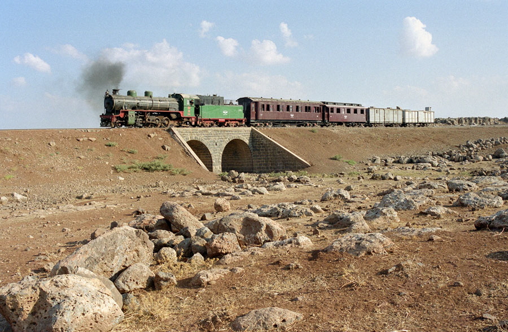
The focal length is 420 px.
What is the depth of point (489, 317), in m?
4.754
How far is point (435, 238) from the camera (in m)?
7.760
